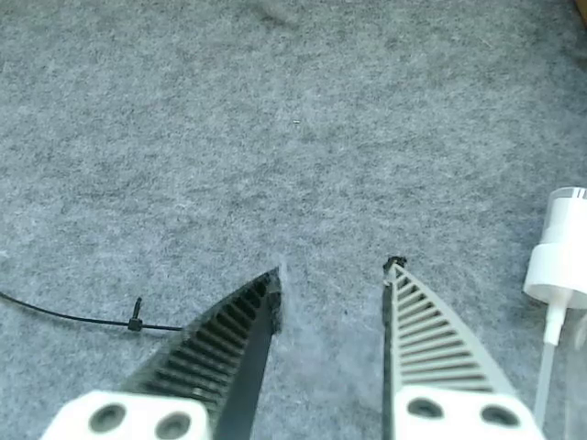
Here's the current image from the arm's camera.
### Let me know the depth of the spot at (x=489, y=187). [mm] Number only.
176

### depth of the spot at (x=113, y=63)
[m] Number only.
0.234

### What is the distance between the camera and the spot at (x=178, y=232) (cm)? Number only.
19.1

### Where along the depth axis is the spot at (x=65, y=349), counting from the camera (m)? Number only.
0.180

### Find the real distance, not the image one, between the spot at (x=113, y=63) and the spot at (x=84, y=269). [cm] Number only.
11.9

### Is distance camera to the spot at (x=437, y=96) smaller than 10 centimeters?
nope

